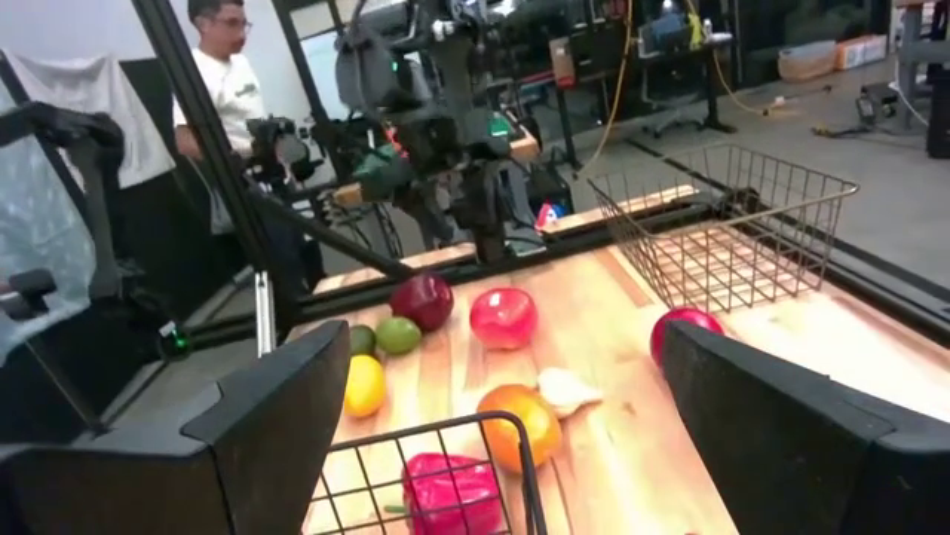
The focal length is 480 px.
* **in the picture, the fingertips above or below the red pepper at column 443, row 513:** Above
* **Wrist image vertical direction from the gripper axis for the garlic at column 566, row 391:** Down
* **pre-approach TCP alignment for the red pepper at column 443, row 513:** Left by 30 mm and down by 222 mm
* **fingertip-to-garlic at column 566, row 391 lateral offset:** Right by 77 mm
